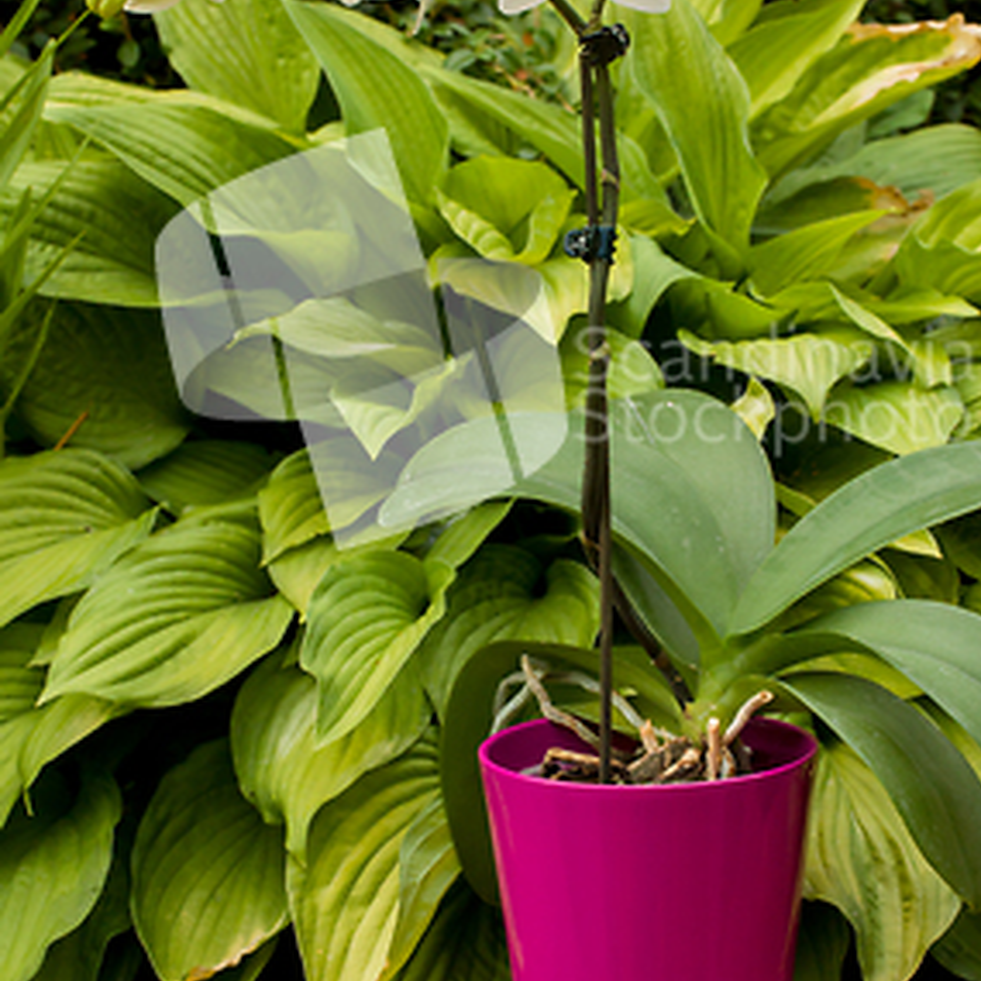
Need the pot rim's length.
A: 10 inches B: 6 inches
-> B
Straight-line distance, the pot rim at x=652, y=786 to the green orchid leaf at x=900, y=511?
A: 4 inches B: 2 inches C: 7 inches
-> C
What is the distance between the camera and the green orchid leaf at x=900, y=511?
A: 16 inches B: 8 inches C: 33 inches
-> C
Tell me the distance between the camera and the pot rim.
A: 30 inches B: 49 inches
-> A
